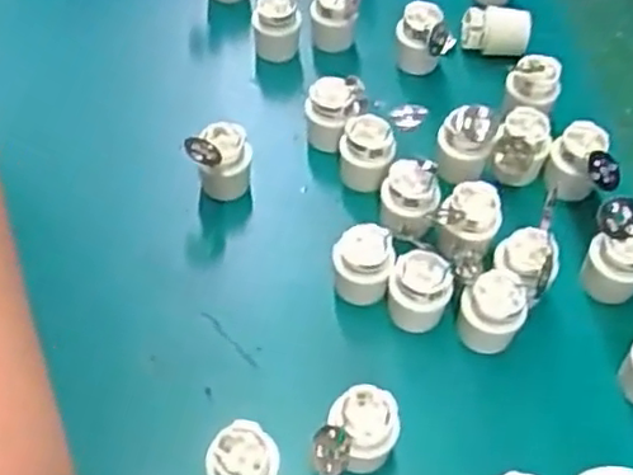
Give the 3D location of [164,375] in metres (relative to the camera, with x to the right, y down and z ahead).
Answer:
(-0.053, 0.048, 0.276)

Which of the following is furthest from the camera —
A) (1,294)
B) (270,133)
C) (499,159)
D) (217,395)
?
(270,133)

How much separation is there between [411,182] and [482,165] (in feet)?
0.117

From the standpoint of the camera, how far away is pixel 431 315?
27.8 centimetres

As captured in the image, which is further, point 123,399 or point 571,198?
point 571,198

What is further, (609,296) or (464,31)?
(464,31)

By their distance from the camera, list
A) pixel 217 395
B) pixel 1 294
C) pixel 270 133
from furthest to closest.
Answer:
pixel 270 133, pixel 217 395, pixel 1 294

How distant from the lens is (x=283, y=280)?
303mm

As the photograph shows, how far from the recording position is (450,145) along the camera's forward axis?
312mm

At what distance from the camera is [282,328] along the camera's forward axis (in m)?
0.287

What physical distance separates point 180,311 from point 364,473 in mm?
87

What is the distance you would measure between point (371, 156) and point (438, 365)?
3.23 inches

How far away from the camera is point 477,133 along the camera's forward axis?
30.9 cm

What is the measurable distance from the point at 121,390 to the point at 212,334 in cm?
3.7

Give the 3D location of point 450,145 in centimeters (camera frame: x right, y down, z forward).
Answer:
(5.2, -3.6, 31.2)

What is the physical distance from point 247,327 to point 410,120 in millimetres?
103

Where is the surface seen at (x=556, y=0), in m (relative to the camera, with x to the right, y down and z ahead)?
(0.118, -0.117, 0.400)

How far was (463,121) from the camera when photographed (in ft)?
1.021

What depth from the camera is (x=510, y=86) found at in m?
0.339

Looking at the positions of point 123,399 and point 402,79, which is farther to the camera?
point 402,79

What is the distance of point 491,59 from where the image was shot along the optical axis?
1.222ft

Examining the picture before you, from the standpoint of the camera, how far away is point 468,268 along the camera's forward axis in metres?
0.281

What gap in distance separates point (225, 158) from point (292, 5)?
0.284 ft
